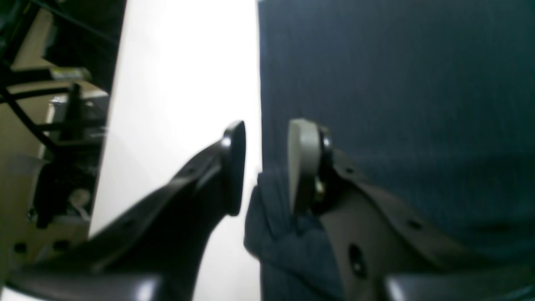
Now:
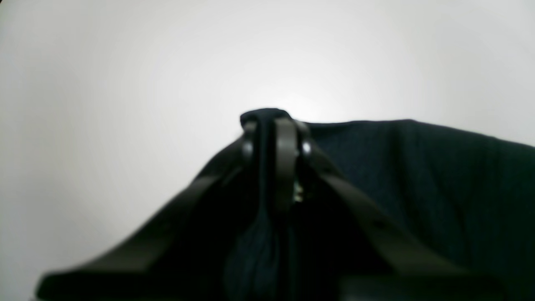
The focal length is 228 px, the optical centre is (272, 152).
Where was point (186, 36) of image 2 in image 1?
out of view
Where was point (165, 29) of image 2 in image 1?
out of view
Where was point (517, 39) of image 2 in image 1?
out of view
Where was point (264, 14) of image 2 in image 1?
out of view
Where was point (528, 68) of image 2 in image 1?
out of view
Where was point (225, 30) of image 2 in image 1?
out of view
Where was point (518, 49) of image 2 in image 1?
out of view
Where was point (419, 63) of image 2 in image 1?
out of view
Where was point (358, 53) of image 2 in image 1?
out of view
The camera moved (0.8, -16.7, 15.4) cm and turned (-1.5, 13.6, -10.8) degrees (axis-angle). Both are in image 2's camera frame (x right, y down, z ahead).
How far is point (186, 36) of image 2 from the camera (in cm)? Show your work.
In image 1: out of view, so can't triangulate
Depth by eye ≈ 14.3 cm
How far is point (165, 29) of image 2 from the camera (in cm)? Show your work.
In image 1: out of view, so can't triangulate
Depth by eye ≈ 14.2 cm
